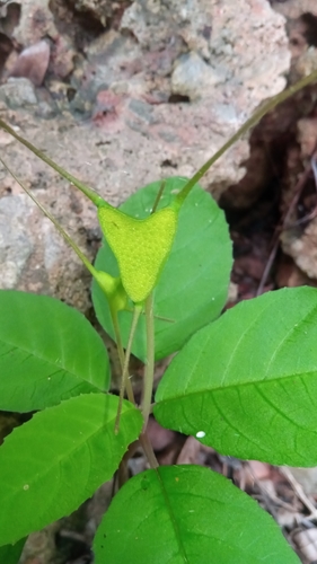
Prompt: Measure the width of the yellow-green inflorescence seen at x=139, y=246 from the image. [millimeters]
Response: 22 millimeters

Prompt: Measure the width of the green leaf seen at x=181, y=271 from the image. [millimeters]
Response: 51 millimeters

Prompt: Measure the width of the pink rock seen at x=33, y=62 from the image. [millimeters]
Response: 18 millimeters

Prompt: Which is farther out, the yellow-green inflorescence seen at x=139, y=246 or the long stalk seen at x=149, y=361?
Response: The long stalk

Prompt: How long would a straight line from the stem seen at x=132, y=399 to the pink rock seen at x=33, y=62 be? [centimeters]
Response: 14.9 centimeters

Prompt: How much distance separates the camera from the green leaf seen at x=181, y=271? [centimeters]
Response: 31.1 centimeters

